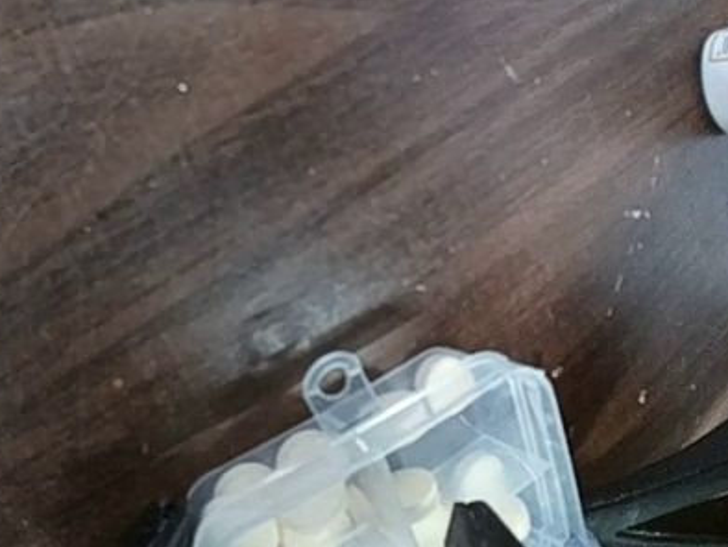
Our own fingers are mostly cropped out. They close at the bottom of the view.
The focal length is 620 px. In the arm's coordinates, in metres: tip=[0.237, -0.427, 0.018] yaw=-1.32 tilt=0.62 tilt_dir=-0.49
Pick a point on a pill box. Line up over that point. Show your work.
Pill box: at (394, 486)
Where the gripper would land: (320, 533)
Error right in the image: about 0.013 m
Error up in the image: about 0.007 m
Image right, in the arm's axes = (cos(yaw), sin(yaw)) = (cos(-1.32), sin(-1.32)) = (0.248, -0.969)
Image up, in the arm's axes = (-sin(yaw), cos(yaw)) = (0.969, 0.248)
Move = error right * image right + error up * image up = 0.013 * (0.248, -0.969) + 0.007 * (0.969, 0.248) = (0.010, -0.011) m
Target = tip + move = (0.237, -0.427) + (0.010, -0.011) = (0.247, -0.438) m
Distance to move = sqrt(0.010^2 + (-0.011)^2) = 0.015 m
Lined up to begin with (within 0.02 m)? 0.015 < 0.02, so yes
